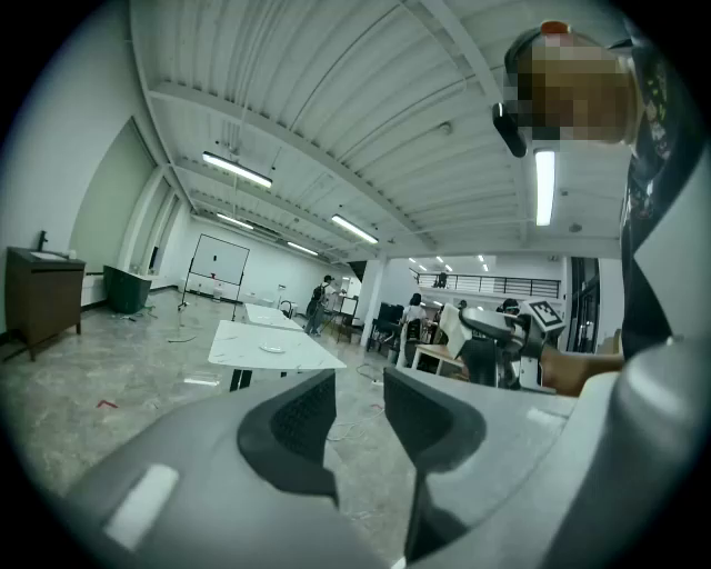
- Which is nearer in depth, point (376, 147) or point (262, 291)?
(1) point (262, 291) (2) point (376, 147)
- 2
- Between point (367, 170) and point (376, 147), what's the distance?
(1) 0.10 meters (2) 0.43 meters (3) 0.21 meters
- 2
- Straight-line distance, point (348, 169) to point (459, 221)?
(1) 3.76 meters (2) 2.08 meters
- 2
